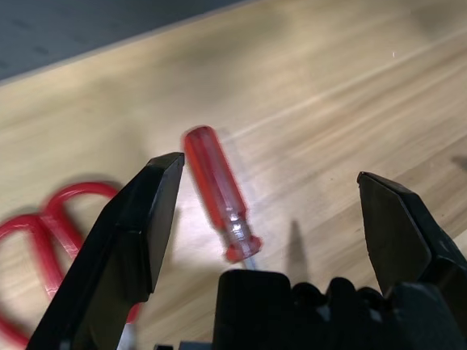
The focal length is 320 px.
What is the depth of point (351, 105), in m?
0.227
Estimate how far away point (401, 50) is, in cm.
24.5
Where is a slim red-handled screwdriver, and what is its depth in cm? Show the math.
Pixel: (220, 188)
Edges: (193, 129), (247, 258)
Size in pixels = √((247 − 193)² + (258 − 129)²) = 140 px
Real size ≈ 8.6 cm
Distance = focal length × real size / size in pixels = 320 × 8.6 / 140 = 19.7 cm
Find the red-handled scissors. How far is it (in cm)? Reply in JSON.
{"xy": [45, 221], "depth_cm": 18.3}
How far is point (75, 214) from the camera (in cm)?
19.0
